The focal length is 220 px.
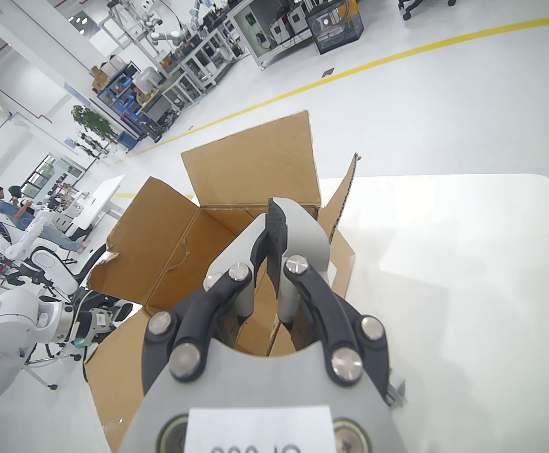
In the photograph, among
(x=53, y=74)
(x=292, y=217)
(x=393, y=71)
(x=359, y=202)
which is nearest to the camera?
(x=292, y=217)

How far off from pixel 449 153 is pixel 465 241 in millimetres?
1011

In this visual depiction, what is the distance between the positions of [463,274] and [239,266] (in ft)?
1.131

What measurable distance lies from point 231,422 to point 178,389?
0.016 m

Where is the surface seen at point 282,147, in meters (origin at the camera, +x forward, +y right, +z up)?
(0.284, 0.009, 0.108)

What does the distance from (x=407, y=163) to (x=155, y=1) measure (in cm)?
606.3

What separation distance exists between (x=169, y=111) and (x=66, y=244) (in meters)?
3.137

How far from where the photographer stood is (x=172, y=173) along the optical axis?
2873 millimetres

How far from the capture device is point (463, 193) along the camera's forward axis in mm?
333

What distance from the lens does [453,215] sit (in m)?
0.327

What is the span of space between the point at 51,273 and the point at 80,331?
201.9 cm

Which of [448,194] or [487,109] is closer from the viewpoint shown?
[448,194]

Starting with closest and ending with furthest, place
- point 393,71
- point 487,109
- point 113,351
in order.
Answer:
point 113,351
point 487,109
point 393,71

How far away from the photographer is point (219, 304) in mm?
76

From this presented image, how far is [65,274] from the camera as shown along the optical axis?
179.4cm

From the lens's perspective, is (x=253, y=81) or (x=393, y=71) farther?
(x=253, y=81)

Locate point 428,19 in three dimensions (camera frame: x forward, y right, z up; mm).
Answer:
(1627, 1385, 1835)

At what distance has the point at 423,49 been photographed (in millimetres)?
1485

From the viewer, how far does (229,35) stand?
3702 millimetres

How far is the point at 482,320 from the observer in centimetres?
25.5

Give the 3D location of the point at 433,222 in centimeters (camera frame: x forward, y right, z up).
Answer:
(34.0, 25.8, 0.6)

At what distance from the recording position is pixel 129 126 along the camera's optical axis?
14.667 feet

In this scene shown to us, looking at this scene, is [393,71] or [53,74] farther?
[53,74]
